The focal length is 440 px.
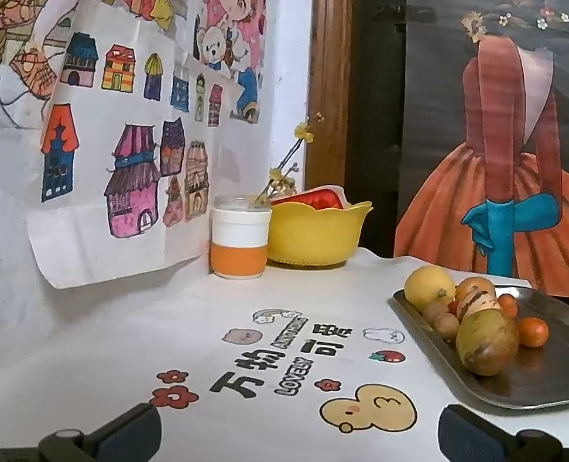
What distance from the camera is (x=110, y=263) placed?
38.4 cm

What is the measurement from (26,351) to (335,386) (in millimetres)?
242

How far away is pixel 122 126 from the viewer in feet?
1.272

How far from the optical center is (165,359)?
1.025ft

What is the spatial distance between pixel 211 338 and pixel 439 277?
254 millimetres

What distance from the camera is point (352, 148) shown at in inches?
35.19

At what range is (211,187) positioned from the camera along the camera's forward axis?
1.975ft

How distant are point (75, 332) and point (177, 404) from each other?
15.4cm

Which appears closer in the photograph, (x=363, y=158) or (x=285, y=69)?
(x=285, y=69)

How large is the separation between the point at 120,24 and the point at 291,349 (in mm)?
342

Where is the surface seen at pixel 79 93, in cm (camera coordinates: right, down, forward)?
(-17.5, -12.5, 33.4)

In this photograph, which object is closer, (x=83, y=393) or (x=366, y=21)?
(x=83, y=393)

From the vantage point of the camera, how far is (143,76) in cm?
40.4

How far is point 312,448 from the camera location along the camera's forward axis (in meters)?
0.209

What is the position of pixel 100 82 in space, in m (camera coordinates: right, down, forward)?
(-0.165, -0.140, 0.354)

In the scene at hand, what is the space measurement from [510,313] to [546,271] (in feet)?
2.160

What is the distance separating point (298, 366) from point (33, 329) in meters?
0.216

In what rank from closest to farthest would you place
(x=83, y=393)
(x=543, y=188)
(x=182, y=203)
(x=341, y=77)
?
(x=83, y=393), (x=182, y=203), (x=341, y=77), (x=543, y=188)

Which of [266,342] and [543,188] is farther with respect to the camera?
[543,188]

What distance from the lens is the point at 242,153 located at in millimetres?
712

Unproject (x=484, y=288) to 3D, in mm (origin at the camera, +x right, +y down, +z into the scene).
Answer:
(223, 58, 444)

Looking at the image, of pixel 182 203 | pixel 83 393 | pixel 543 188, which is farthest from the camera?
pixel 543 188

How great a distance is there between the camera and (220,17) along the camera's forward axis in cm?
57.7
